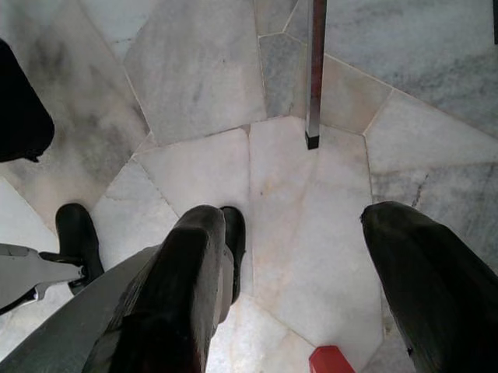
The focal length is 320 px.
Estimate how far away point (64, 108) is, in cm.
65.4
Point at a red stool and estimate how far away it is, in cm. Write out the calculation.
Location: (327, 359)
Edge pixels: (309, 359), (345, 359)
Span in pixels = 345 - 309 = 36 px
Actual span ≈ 7.2 cm
Depth = focal length * actual span / span in pixels = 320 * 7.2 / 36 = 64.0 cm
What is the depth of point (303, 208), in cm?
64.9
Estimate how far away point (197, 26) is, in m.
0.647
